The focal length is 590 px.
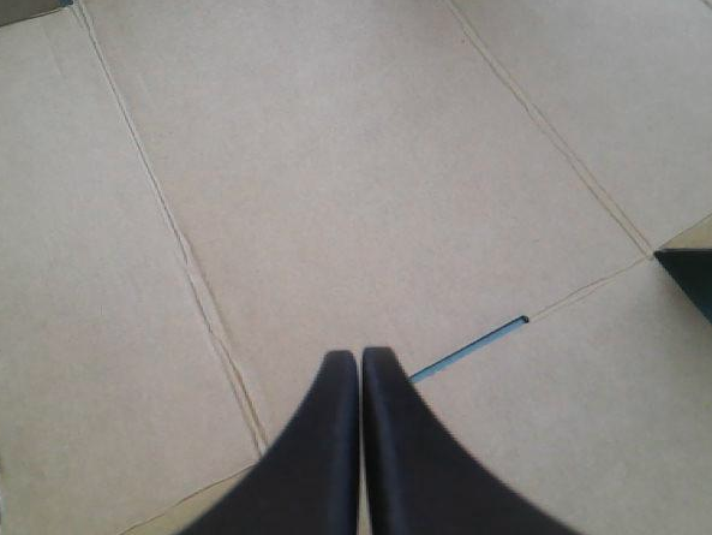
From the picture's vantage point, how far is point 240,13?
345mm

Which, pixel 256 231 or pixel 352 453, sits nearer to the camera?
pixel 352 453

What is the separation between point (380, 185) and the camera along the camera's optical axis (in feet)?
0.964

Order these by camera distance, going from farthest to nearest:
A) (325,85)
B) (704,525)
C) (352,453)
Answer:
(325,85) > (704,525) > (352,453)

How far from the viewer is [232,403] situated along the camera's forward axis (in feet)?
0.847

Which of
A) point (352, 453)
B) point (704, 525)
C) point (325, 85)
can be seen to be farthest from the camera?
point (325, 85)

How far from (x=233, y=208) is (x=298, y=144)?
0.048 meters

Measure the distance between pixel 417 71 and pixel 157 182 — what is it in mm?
151

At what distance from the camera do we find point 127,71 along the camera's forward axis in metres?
0.334

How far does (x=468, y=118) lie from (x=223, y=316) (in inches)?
6.36

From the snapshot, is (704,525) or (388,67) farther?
(388,67)

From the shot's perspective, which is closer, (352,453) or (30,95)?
(352,453)

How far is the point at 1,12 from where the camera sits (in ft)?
1.165

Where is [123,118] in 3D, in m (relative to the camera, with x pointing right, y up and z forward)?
(-0.127, 0.081, 0.321)

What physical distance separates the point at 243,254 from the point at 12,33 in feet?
0.697

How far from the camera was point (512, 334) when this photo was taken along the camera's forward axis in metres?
0.260

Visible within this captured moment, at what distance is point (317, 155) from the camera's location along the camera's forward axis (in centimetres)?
30.3

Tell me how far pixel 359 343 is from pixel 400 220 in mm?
62

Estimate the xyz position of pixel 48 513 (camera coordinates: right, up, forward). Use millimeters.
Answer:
(-125, -100, 248)

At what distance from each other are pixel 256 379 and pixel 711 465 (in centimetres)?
18.3

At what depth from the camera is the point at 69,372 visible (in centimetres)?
27.5

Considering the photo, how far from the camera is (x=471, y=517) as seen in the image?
65 mm

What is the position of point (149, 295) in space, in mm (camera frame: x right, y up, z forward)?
(-97, -13, 280)
